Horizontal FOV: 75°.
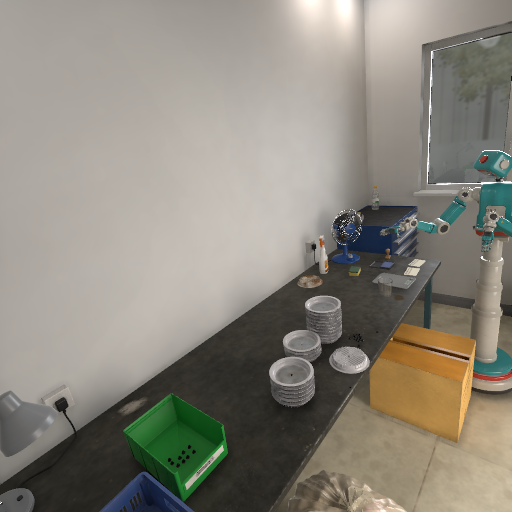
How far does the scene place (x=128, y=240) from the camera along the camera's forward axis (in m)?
1.401

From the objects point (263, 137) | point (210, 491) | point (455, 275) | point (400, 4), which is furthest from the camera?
point (455, 275)

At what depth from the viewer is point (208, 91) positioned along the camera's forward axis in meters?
1.638

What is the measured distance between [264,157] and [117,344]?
1312mm

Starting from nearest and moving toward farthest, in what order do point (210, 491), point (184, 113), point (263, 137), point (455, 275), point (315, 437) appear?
point (210, 491) → point (315, 437) → point (184, 113) → point (263, 137) → point (455, 275)

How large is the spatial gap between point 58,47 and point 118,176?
454 mm

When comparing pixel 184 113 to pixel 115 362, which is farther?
pixel 184 113

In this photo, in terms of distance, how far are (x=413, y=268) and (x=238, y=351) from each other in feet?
4.489

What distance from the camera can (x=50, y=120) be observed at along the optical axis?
1.133 meters

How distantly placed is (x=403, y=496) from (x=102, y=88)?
2247 millimetres

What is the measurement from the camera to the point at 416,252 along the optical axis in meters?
3.064

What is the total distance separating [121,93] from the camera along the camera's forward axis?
1.309 metres

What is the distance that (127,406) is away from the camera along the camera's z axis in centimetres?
137.8

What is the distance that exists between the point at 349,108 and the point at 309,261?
135.4 cm

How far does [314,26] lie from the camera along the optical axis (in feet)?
7.461

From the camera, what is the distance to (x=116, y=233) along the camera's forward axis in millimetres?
1357

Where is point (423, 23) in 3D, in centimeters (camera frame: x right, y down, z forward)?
(130.0, -180.4, 259.0)

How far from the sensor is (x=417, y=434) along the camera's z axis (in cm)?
193.1

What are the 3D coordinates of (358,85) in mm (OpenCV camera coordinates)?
(886, -1474, 2884)

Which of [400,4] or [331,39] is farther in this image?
[400,4]

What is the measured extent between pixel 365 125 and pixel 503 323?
6.850 feet

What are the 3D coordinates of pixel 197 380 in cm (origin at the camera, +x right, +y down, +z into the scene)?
(-25.8, 55.0, 147.4)

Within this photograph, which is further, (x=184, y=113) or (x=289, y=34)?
(x=289, y=34)
